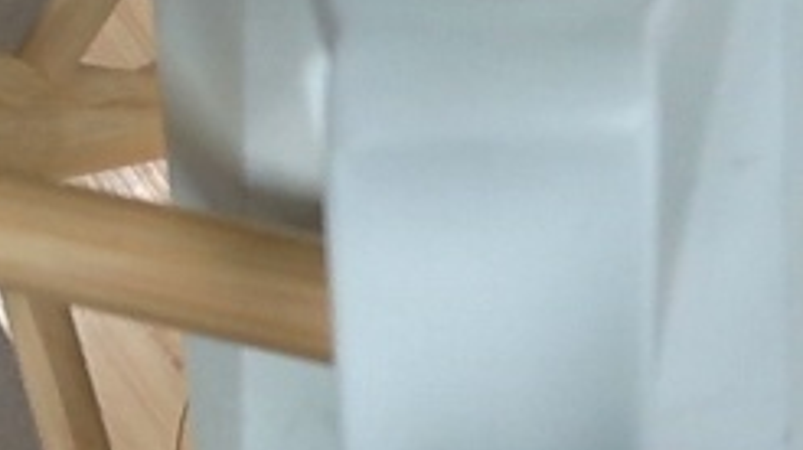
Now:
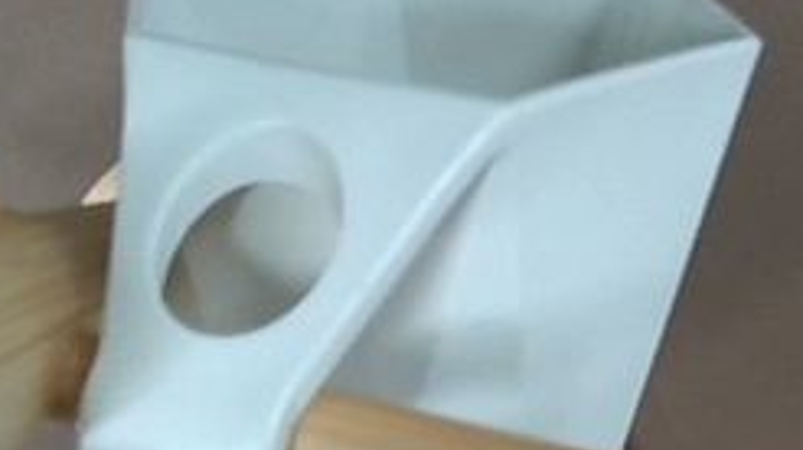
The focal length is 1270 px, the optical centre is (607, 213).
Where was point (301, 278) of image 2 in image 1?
moved
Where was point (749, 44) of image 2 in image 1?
moved
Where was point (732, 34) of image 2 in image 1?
moved
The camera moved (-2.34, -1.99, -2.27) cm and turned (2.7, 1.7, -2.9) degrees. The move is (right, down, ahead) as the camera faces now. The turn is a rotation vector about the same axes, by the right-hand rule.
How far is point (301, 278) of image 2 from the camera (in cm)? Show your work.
Match in image 1: it moved, so can't triangulate
Depth by eye ≈ 13.0 cm
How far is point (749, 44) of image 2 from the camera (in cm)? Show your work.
Match in image 1: it moved, so can't triangulate
Depth by eye ≈ 14.5 cm
